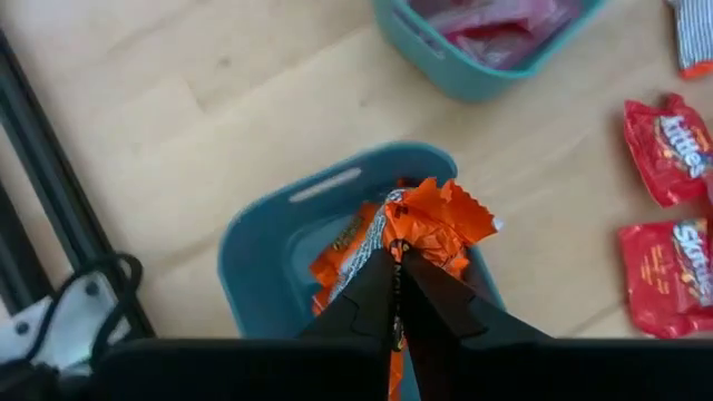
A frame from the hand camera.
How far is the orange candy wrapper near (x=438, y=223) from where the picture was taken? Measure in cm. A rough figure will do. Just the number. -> 10
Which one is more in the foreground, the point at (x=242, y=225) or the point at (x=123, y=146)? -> point at (x=242, y=225)
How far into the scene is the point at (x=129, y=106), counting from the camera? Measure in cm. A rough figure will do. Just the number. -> 29
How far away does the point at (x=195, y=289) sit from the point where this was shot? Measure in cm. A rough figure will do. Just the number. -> 28
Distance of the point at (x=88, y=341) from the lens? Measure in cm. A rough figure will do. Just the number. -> 25
